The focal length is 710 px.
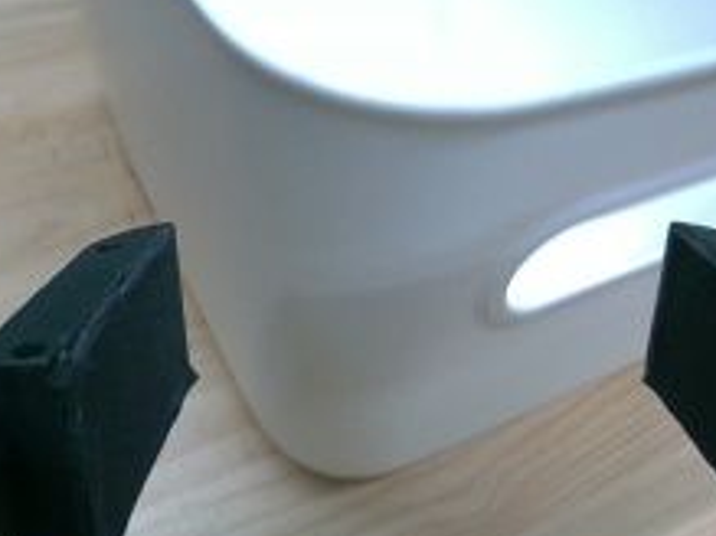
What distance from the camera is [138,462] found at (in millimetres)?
87

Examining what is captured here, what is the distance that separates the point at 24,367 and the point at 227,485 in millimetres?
160

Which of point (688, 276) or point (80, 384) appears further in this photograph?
point (688, 276)

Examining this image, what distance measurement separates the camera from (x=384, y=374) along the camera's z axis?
0.559 ft

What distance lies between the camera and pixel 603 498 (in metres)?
0.225

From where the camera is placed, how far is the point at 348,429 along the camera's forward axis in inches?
7.44

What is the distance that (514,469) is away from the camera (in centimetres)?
23.0

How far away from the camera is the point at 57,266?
0.875ft

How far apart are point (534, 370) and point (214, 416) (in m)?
0.105

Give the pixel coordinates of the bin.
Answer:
(374, 233)

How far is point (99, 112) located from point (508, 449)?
23.1 cm

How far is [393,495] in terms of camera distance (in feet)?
0.725

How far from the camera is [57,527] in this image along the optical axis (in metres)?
0.076

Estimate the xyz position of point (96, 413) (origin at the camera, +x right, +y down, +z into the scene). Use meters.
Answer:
(-0.028, 0.016, 0.077)

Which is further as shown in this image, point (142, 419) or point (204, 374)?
point (204, 374)

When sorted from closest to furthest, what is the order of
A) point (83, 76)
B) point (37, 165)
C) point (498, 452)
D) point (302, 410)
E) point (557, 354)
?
point (302, 410) → point (557, 354) → point (498, 452) → point (37, 165) → point (83, 76)

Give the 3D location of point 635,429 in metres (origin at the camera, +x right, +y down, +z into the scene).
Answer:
(0.097, 0.056, 0.242)

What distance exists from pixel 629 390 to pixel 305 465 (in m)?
0.122
